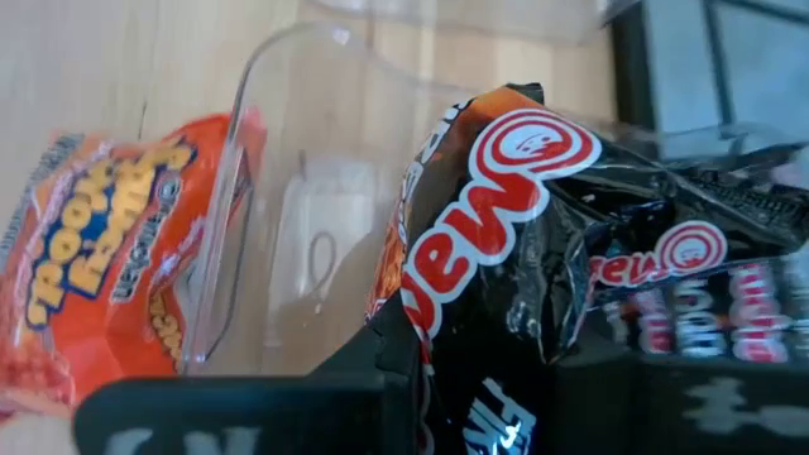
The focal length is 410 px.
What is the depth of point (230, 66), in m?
0.245
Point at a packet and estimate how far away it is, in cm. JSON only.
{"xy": [99, 247], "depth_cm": 15.0}
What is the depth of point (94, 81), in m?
0.225
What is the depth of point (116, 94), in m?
0.226
